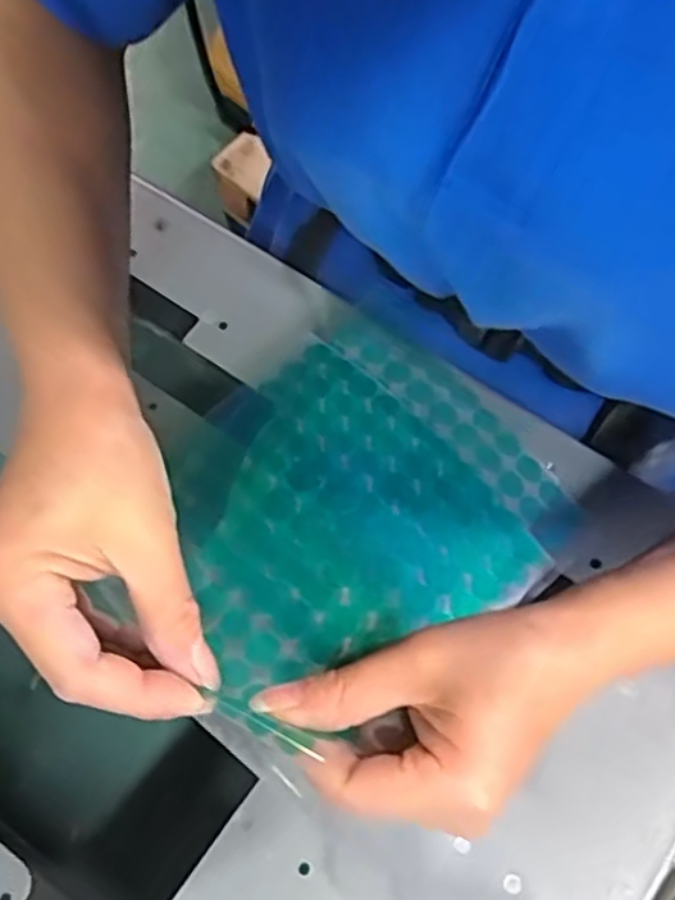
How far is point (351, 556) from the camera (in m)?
0.291
